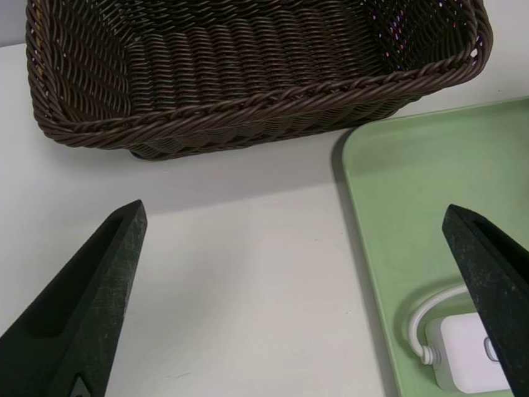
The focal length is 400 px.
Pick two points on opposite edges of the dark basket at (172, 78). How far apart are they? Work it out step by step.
Actual size: about 27.9 cm
Edges: (29, 79), (468, 79)
Apparent size = 468 - 29 = 439 px
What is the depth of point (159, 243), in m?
0.326
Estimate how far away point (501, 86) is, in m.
0.353
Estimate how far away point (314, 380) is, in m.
0.283
